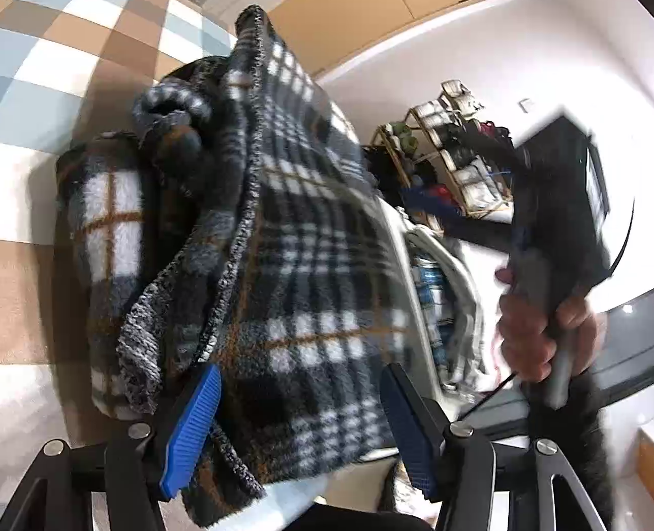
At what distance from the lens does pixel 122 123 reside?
22.3 centimetres

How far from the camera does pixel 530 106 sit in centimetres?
153.8

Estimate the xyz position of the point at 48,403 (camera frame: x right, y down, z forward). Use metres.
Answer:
(-0.151, 0.073, 0.107)

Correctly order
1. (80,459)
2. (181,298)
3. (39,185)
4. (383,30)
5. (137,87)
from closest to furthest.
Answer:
1. (80,459)
2. (181,298)
3. (39,185)
4. (137,87)
5. (383,30)

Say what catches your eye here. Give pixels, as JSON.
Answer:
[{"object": "thick dark plaid fleece garment", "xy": [278, 259]}]

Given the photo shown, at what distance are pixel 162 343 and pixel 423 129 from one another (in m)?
1.765

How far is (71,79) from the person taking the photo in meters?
0.177

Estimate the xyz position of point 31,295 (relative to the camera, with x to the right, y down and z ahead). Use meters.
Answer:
(-0.173, 0.013, 0.122)

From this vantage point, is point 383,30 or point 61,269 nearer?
point 61,269

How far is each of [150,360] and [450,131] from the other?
5.712 ft

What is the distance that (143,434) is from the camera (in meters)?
0.063

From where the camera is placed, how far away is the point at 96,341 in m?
0.103

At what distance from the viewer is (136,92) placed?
0.249 m

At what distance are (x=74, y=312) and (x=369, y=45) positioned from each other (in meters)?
2.631

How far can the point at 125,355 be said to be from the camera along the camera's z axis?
9.3cm

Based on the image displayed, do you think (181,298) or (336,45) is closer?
(181,298)

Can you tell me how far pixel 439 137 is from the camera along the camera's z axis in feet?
4.964

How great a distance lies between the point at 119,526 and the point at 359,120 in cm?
244.3
